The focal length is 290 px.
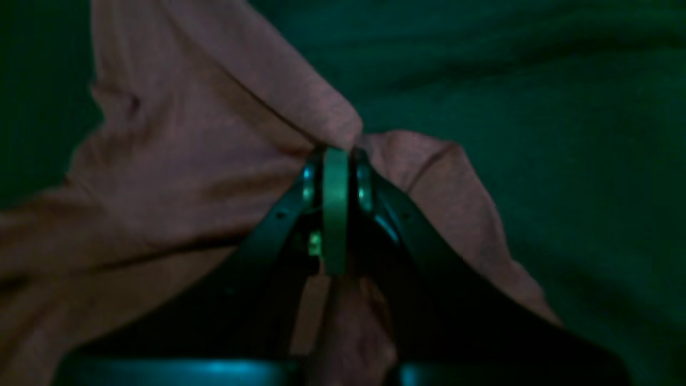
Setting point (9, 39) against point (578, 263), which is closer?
point (578, 263)

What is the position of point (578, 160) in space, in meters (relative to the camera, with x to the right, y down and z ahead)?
(0.113, -0.016, 0.140)

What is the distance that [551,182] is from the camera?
14.1cm

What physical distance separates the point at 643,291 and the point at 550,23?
0.136 meters

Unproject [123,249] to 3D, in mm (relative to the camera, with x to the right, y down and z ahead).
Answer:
(-108, 27, 143)

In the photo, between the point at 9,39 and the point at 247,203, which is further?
the point at 9,39

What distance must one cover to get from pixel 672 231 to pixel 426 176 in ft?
0.382

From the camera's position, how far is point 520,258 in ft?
0.458

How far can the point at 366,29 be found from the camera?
0.159 m

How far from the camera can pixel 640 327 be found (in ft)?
0.432

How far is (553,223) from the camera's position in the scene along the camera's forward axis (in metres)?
0.140

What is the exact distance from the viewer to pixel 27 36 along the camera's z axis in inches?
7.60

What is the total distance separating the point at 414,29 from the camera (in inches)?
6.13

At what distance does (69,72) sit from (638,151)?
32.4 cm

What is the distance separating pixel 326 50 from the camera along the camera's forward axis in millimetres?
162

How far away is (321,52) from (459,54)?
0.239 feet

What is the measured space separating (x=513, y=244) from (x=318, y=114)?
0.361ft

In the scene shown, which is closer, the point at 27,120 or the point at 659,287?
the point at 659,287

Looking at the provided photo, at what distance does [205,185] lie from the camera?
5.64 inches

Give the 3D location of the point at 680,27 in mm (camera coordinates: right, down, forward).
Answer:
(163, -80, 137)

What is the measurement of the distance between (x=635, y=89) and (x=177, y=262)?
23.7 centimetres
